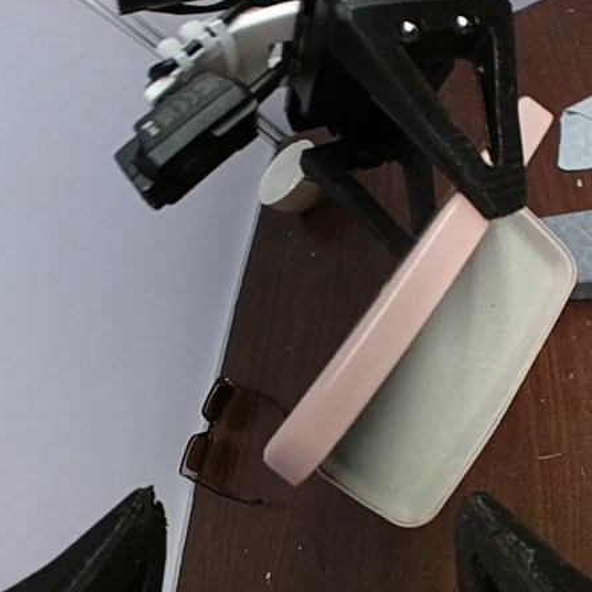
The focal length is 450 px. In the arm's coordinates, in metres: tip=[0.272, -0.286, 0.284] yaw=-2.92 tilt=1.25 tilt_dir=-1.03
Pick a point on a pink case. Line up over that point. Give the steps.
Pink case: pixel (390, 326)
Where the gripper would land: (576, 540)
Gap right in the picture: about 0.019 m, after correcting for the viewing angle (in raw pixels, the point is left of the landing spot)
Gap up in the picture: about 0.051 m
Picture right, in the arm's axes = (cos(yaw), sin(yaw)) = (cos(-2.92), sin(-2.92)) = (-0.976, -0.220)
Picture up, in the arm's axes = (-sin(yaw), cos(yaw)) = (0.220, -0.976)
Move = gap right * picture right + gap up * picture up = 0.019 * (-0.976, -0.220) + 0.051 * (0.220, -0.976) = (-0.007, -0.054) m
Goal = tip + move = (0.272, -0.286) + (-0.007, -0.054) = (0.265, -0.340) m
Distance to move = sqrt((-0.007)^2 + (-0.054)^2) = 0.054 m
Lined up before moving (within 0.02 m)? 0.054 >= 0.02, so no
